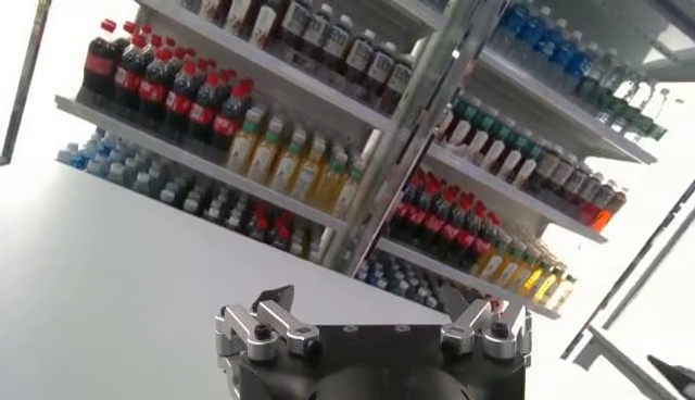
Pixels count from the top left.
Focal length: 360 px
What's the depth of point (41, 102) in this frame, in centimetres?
147.3 centimetres

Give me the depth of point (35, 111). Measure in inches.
57.8 inches

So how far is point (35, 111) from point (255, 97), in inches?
38.7 inches

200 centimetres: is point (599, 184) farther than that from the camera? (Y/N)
N

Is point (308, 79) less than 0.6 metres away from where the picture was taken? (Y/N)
N

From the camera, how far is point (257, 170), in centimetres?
111.7 centimetres

